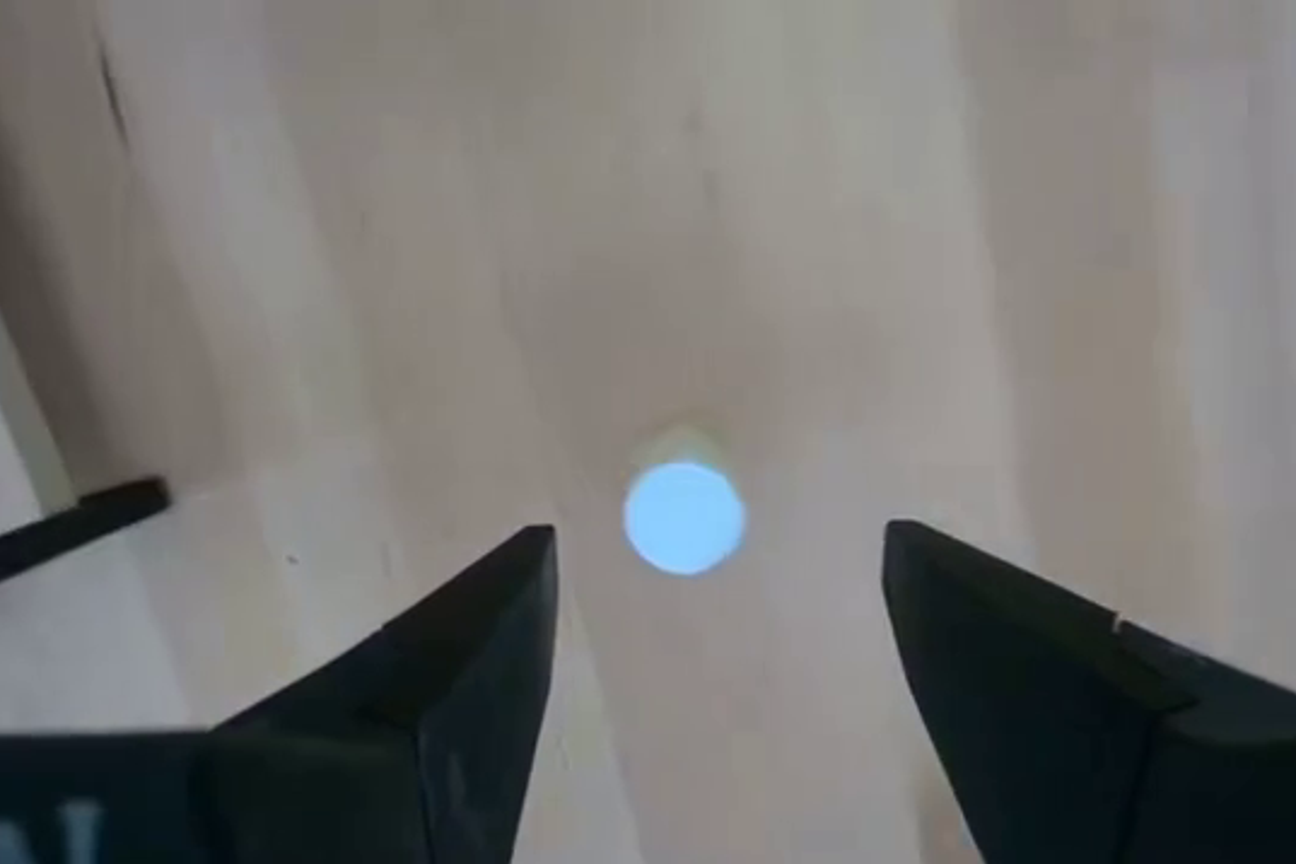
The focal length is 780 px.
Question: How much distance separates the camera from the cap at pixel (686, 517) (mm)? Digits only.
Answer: 178

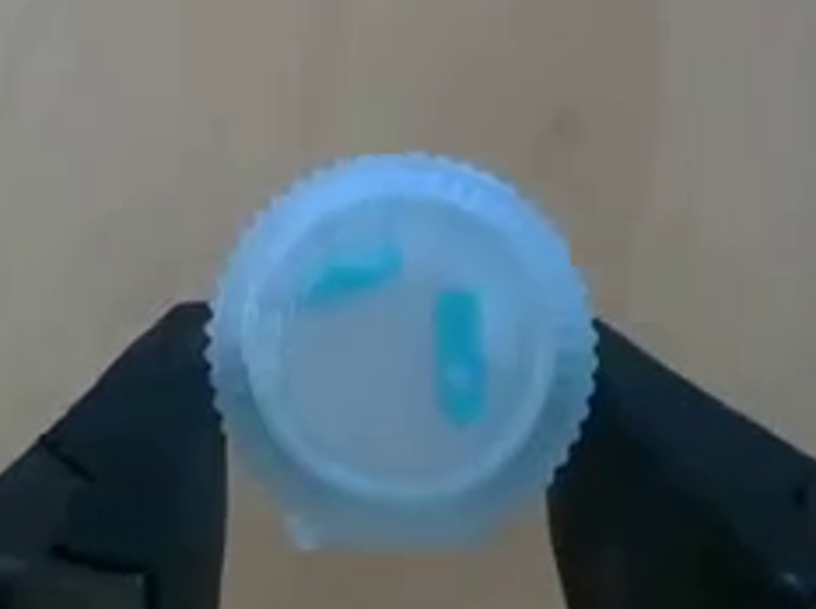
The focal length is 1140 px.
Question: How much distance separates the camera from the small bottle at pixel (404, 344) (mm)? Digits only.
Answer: 94

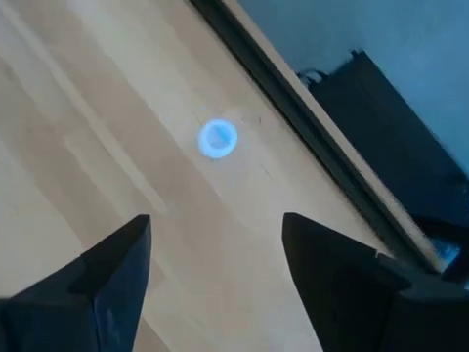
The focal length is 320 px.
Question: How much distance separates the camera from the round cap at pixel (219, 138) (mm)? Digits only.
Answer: 262

